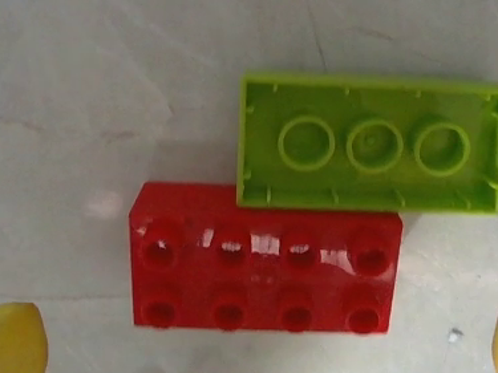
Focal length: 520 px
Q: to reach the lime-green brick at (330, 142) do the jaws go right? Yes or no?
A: Yes
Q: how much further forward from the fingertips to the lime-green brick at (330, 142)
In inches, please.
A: 1.5 in
